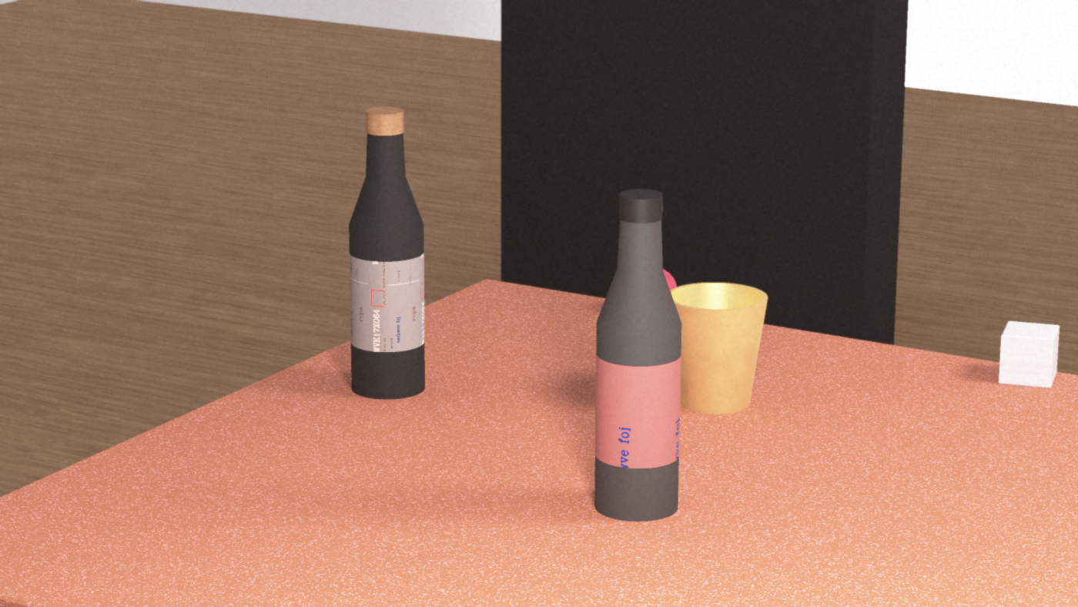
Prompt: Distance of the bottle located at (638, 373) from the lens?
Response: That's 6.1 ft.

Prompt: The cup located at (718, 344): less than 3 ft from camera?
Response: no

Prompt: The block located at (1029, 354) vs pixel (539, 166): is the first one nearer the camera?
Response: yes

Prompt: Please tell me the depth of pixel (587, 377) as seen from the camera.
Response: Around 7.2 ft.

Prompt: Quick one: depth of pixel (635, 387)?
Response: Around 6.1 ft.

